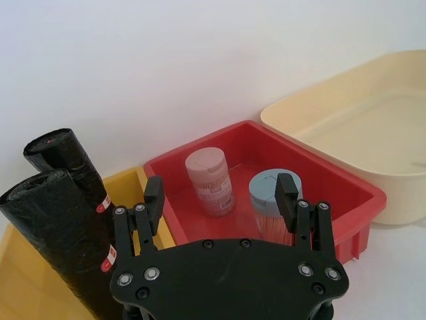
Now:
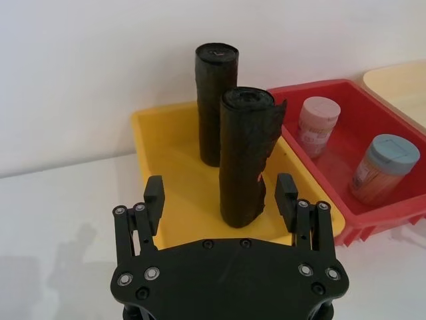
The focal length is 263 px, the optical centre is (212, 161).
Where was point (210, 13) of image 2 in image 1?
[48, 104]
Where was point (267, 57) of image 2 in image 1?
[139, 125]
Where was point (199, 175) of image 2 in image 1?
hidden
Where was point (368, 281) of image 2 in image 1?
out of view
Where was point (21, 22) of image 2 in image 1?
out of view
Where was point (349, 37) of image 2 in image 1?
[226, 83]
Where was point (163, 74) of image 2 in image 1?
[22, 174]
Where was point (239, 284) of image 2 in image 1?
on the gripper
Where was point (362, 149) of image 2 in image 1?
hidden
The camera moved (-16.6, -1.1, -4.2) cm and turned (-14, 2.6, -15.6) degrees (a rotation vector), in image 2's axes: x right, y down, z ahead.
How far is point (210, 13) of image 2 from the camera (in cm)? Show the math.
In image 1: (48, 104)
Lens distortion: small
With the camera's turn undone = (48, 104) rotated by (14, -2.6, 15.6) degrees = (45, -23)
Parallax in x = 45 - 210 = -165 px
Pixels from centre = 45 - 212 = -167 px
Depth = (focal length × move right - pixels from centre × move ahead) / parallax = (263 × (-16.6) - (-167) × (-4.2)) / (-165) = (-4365.8 - 701.4) / (-165) = -5067.2 / (-165) = 30.7 cm
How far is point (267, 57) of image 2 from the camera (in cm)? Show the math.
In image 1: (139, 125)
Lens distortion: small
With the camera's turn undone = (139, 125) rotated by (14, -2.6, 15.6) degrees = (143, 33)
Parallax in x = 143 - 267 = -124 px
Pixels from centre = 143 - 212 = -69 px
Depth = (focal length × move right - pixels from centre × move ahead) / parallax = (263 × (-16.6) - (-69) × (-4.2)) / (-124) = (-4365.8 - 289.8) / (-124) = -4655.6 / (-124) = 37.5 cm
